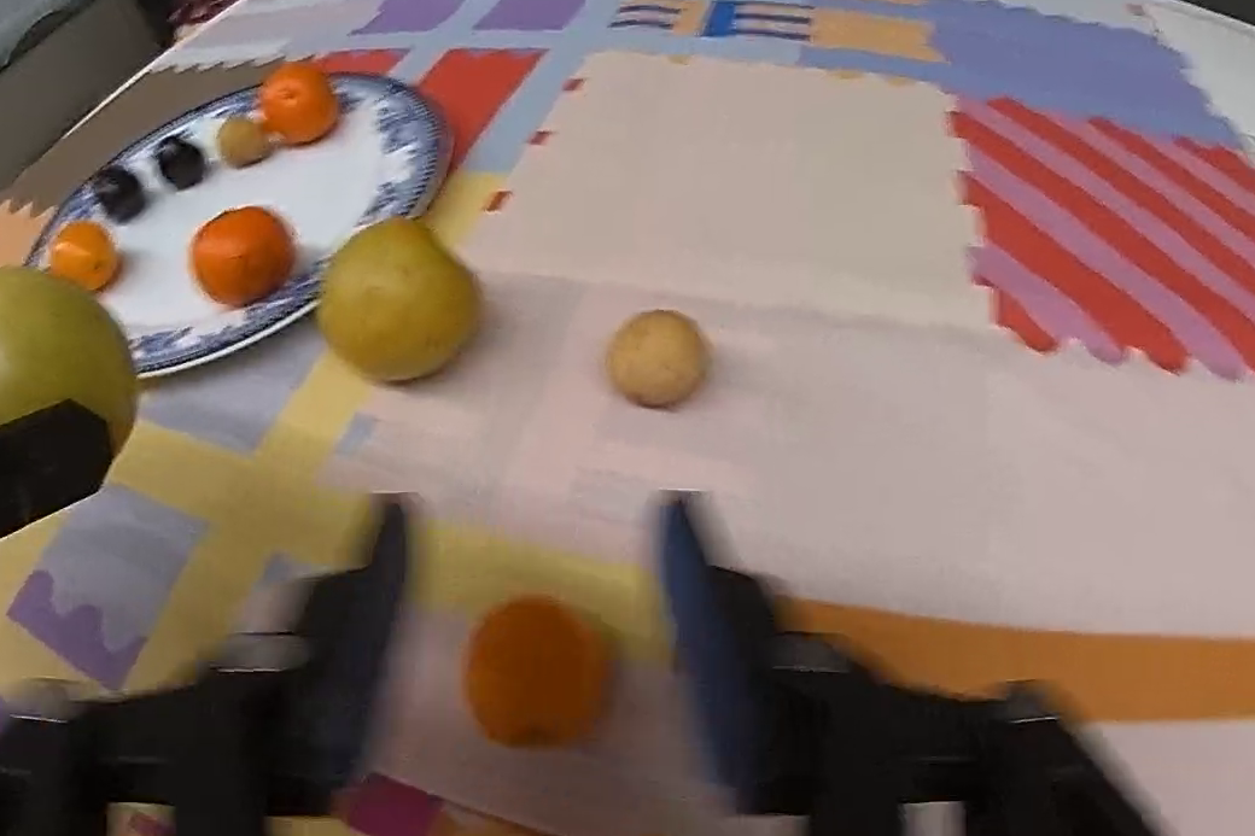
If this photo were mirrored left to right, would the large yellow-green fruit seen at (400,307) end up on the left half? no
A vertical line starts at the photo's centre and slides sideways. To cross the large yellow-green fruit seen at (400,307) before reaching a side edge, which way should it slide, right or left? left
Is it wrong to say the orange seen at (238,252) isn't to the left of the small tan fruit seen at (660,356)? yes
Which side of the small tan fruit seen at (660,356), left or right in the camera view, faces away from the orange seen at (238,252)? right
